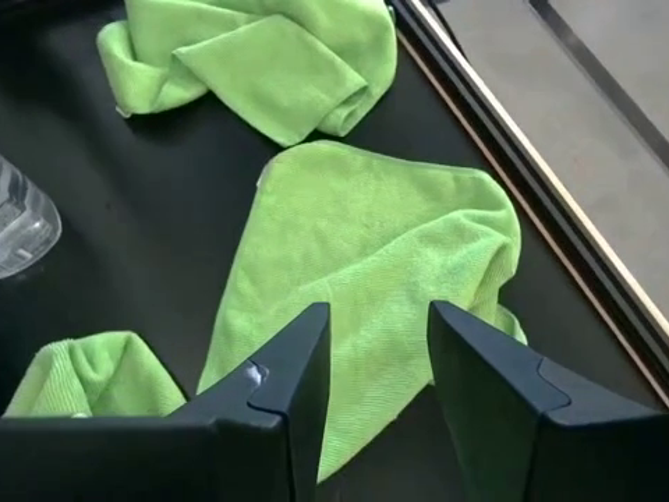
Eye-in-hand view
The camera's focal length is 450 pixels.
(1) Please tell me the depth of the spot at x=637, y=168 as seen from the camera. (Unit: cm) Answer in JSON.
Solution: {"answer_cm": 141.2}
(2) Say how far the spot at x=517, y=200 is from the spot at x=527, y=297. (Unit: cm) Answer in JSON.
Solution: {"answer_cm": 8.8}
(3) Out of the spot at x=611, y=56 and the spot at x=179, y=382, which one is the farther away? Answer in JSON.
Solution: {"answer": "spot at x=611, y=56"}
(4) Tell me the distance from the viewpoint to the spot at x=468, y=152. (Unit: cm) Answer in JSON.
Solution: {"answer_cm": 41.0}
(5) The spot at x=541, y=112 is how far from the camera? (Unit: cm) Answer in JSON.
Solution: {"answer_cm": 146.8}
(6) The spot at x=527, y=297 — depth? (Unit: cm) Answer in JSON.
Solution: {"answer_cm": 36.4}
